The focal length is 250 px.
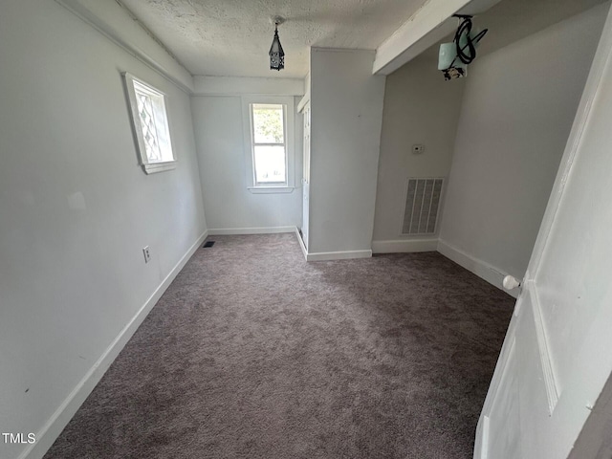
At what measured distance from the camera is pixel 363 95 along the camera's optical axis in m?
2.65

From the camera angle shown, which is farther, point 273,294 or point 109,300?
point 273,294

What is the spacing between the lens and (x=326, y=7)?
175 cm

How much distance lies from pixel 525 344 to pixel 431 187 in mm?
2718

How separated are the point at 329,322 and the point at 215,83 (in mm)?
3483

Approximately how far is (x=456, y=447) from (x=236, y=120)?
159 inches

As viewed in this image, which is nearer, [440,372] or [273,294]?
[440,372]

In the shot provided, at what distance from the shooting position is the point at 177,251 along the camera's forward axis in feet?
9.31

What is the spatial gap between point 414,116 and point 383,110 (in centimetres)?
39

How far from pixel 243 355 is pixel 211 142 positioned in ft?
10.2

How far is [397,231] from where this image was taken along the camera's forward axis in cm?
332

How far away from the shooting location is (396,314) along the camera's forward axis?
83.0 inches

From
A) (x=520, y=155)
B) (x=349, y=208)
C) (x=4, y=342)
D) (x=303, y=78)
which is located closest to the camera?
(x=4, y=342)

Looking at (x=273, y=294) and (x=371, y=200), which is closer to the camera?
(x=273, y=294)

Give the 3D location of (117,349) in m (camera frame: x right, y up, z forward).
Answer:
(-1.29, -0.82, 1.67)

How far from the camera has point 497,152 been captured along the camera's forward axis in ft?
8.05

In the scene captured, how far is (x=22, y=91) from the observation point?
112cm

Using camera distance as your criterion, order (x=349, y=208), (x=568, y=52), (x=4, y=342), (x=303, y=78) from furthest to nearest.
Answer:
(x=303, y=78)
(x=349, y=208)
(x=568, y=52)
(x=4, y=342)

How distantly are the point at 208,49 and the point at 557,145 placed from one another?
3.28 metres

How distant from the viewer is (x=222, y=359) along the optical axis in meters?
1.66

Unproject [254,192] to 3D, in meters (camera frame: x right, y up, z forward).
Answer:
(-0.83, 0.60, 4.00)

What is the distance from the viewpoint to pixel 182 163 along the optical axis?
10.2 feet

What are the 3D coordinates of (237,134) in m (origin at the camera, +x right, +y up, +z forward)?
(-1.03, 1.43, 3.70)
